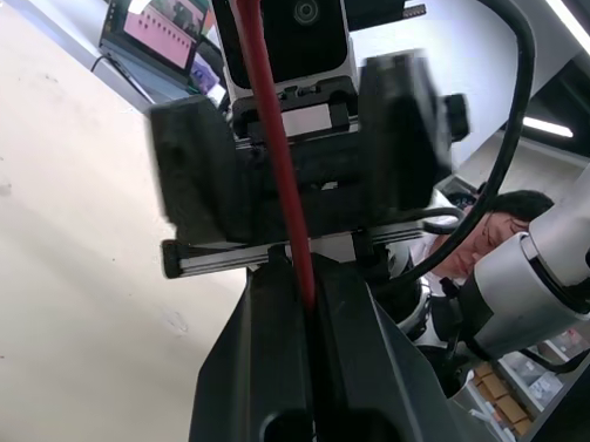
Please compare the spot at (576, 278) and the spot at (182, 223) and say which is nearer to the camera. The spot at (182, 223).
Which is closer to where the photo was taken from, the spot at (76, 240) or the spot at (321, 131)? The spot at (321, 131).
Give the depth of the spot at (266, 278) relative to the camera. 7.9 centimetres.
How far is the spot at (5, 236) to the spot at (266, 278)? 21.1 centimetres.
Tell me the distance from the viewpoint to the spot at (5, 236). 23.0 centimetres.
